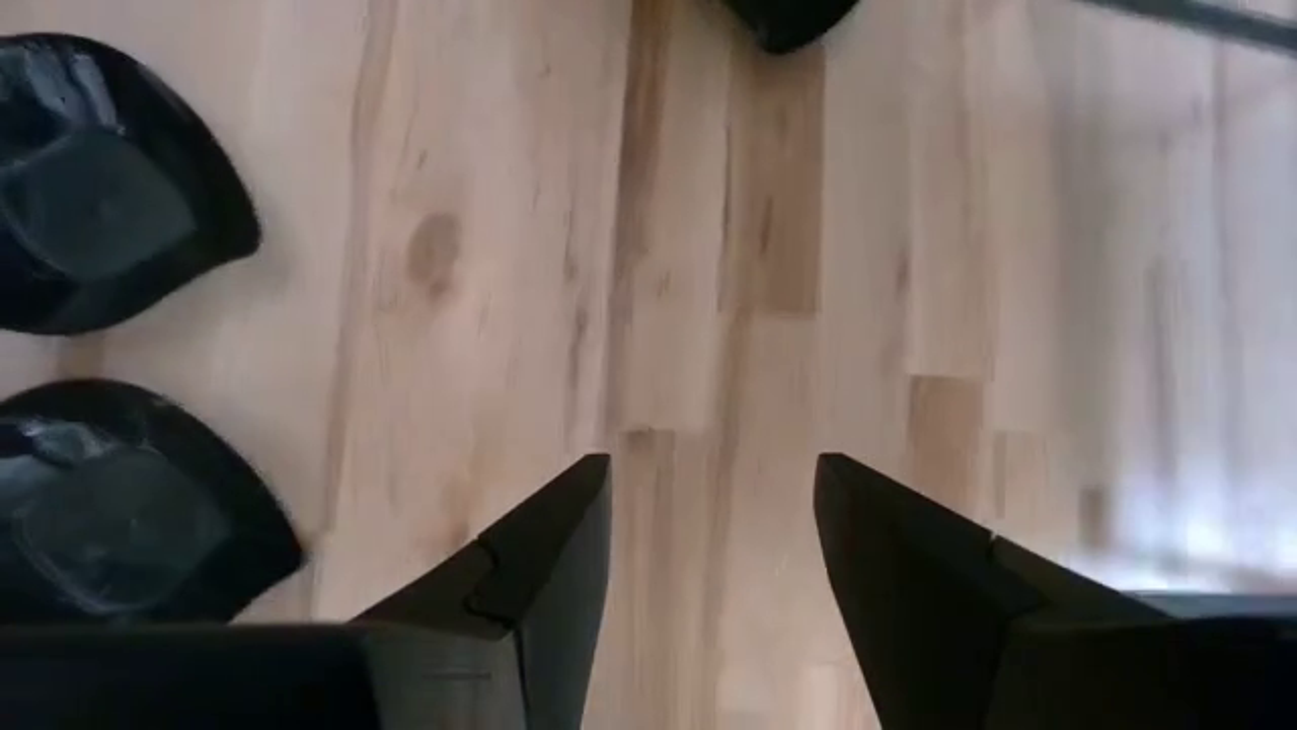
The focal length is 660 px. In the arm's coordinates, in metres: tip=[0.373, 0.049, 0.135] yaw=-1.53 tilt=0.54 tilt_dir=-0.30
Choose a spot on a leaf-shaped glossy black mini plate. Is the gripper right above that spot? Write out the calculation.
Leaf-shaped glossy black mini plate: pixel (128, 215)
Going straight down, the gripper lands at: (613, 469)
Offset right in the picture: about -0.165 m
Offset up in the picture: about 0.081 m
Picture right, in the arm's axes = (cos(yaw), sin(yaw)) = (cos(-1.53), sin(-1.53)) = (0.041, -0.999)
Picture up, in the arm's axes = (-sin(yaw), cos(yaw)) = (0.999, 0.041)
Move = offset right * picture right + offset up * picture up = -0.165 * (0.041, -0.999) + 0.081 * (0.999, 0.041) = (0.074, 0.168) m
New position = tip + move = (0.373, 0.049) + (0.074, 0.168) = (0.447, 0.217) m
Length of the move = sqrt(0.074^2 + 0.168^2) = 0.184 m
Lined up (within 0.02 m)? 0.184 >= 0.02, so no
